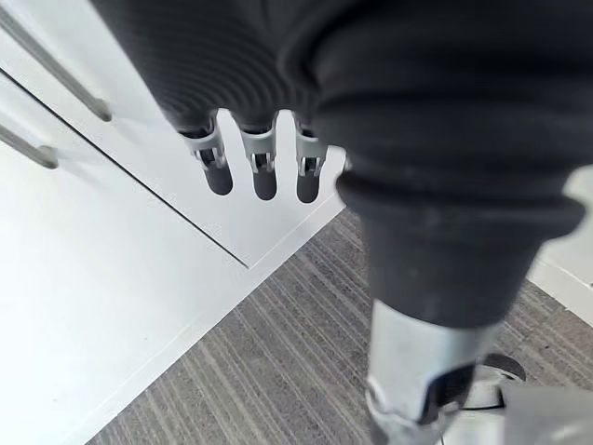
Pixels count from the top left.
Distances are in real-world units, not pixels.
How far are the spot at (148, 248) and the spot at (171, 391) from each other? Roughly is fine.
About 44 cm.
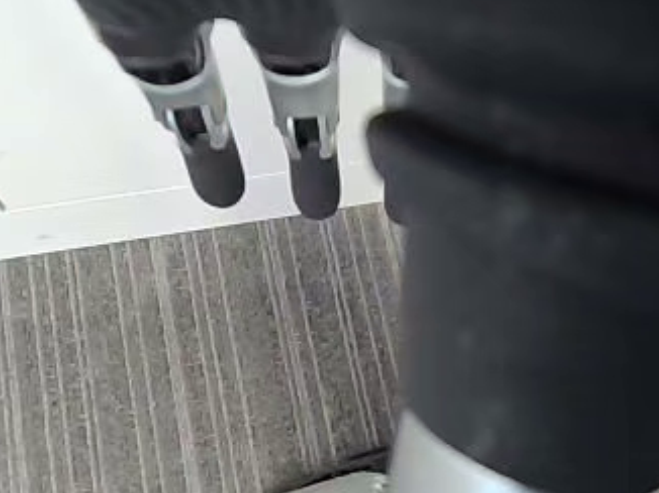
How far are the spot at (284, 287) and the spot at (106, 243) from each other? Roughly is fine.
About 20 cm.
